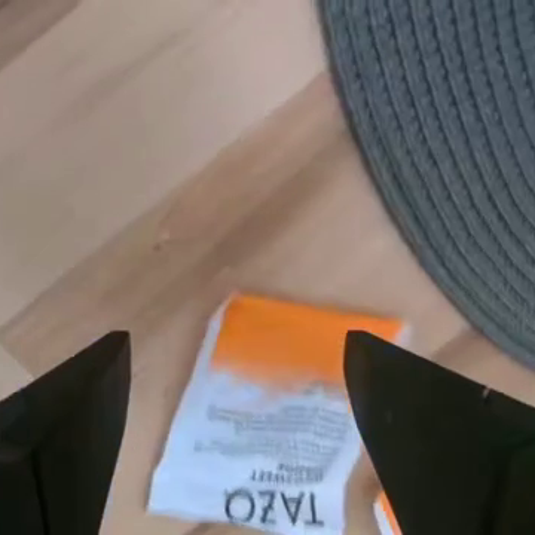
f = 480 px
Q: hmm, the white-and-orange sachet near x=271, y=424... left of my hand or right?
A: right
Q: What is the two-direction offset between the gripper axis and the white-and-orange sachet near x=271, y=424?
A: right 12 mm / down 37 mm
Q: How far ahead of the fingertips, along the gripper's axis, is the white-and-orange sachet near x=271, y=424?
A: 24 mm
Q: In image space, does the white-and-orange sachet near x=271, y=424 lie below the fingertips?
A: yes
